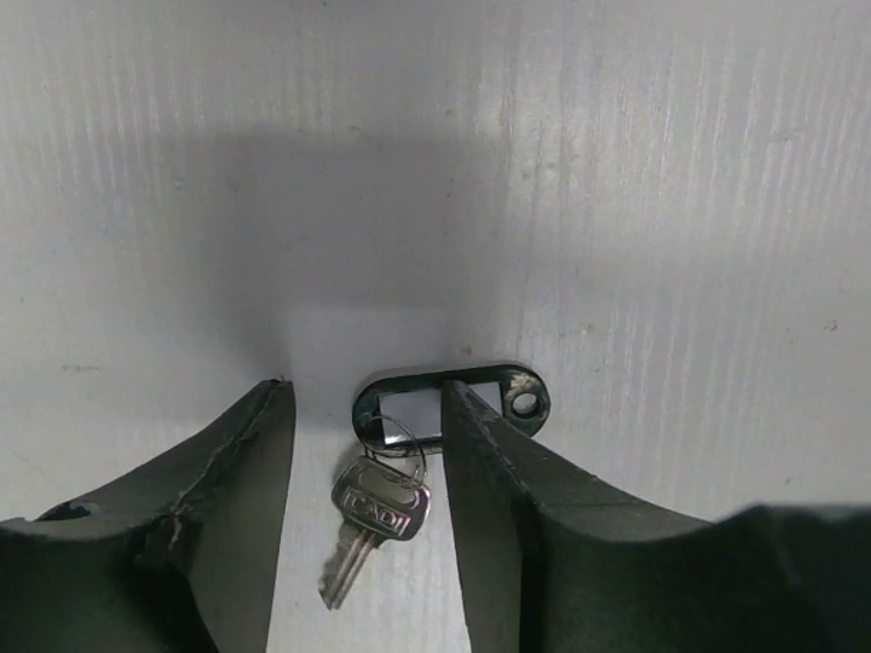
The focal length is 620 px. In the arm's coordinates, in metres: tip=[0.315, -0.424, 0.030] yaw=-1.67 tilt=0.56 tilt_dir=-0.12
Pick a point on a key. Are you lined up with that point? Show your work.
Key: at (382, 499)
Where the gripper would land: (365, 394)
Error right in the picture: about 0.005 m
Error up in the picture: about -0.028 m
Picture right, in the arm's axes = (cos(yaw), sin(yaw)) = (cos(-1.67), sin(-1.67)) = (-0.099, -0.995)
Picture up, in the arm's axes = (-sin(yaw), cos(yaw)) = (0.995, -0.099)
Move = error right * picture right + error up * picture up = 0.005 * (-0.099, -0.995) + (-0.028) * (0.995, -0.099) = (-0.028, -0.002) m
New position = tip + move = (0.315, -0.424) + (-0.028, -0.002) = (0.287, -0.426) m
Length of the move = sqrt((-0.028)^2 + (-0.002)^2) = 0.028 m
Lined up (within 0.02 m)? 0.028 >= 0.02, so no
